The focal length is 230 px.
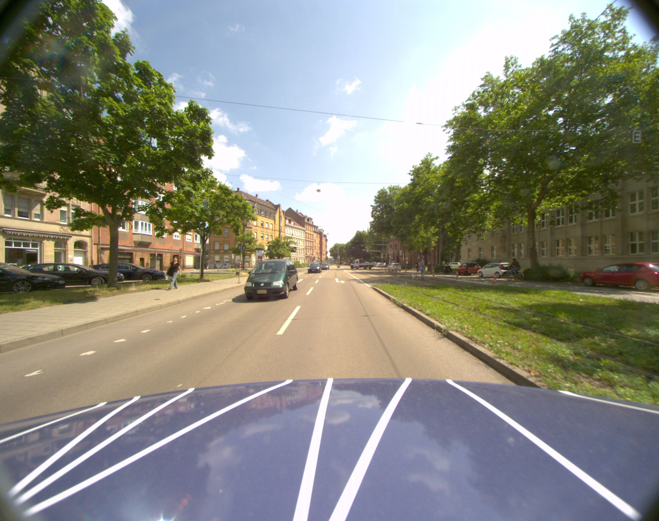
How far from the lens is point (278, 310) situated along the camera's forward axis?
8.22m

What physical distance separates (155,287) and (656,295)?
25.6 m

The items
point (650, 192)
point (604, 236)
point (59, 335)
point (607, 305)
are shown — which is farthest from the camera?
point (604, 236)

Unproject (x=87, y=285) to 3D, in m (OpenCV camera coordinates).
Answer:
(-13.69, 1.25, 13.02)

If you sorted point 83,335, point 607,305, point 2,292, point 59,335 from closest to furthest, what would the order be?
1. point 59,335
2. point 83,335
3. point 607,305
4. point 2,292

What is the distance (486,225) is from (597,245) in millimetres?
9928

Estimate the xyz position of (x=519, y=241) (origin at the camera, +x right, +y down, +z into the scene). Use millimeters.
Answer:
(26485, -3054, 32460)

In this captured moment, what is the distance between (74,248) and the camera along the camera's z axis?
23383 millimetres

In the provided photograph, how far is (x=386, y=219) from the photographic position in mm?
50732

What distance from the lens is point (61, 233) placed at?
22178 millimetres

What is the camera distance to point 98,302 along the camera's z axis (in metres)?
8.99

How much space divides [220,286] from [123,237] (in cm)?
2309

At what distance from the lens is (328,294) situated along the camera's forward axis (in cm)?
1168

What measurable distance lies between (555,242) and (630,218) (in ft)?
23.1

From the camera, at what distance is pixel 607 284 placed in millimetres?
13159

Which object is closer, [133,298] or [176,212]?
[133,298]

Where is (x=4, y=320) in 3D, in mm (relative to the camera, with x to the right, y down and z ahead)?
(-8807, 1549, 6250)

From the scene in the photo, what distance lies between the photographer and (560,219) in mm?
26617

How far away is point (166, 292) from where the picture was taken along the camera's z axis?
11.9m

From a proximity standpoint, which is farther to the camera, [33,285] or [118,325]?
[33,285]

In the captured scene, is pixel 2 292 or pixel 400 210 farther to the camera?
pixel 400 210

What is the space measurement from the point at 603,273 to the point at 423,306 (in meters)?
14.0

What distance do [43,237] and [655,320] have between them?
37222 mm
